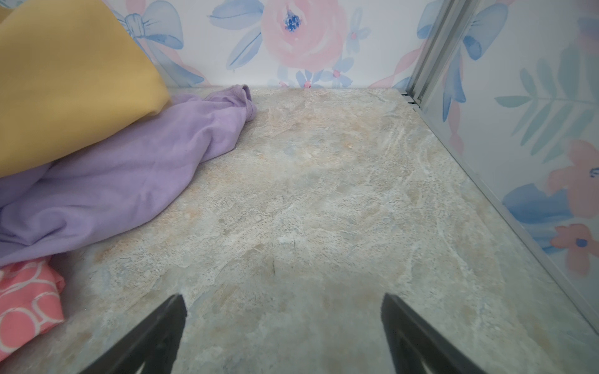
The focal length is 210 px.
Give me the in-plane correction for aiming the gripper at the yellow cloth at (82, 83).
16.1 cm to the left, 8.1 cm up.
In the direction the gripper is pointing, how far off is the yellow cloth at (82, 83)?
12.8 cm.
